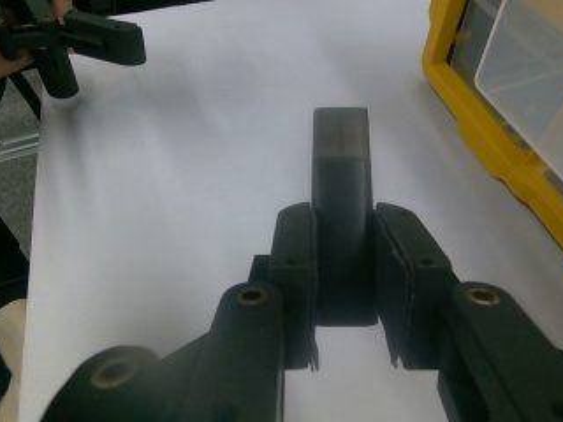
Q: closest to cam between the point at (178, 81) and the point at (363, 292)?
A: The point at (363, 292).
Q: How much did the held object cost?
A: Can't tell from the photo.
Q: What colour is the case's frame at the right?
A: The case's frame is yellow.
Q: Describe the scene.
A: A dark gripper holds an upright, dark rectangular object over a white surface. Part of a case with a clear panel is at the upper right. Another dark mechanical part is visible at the upper left.
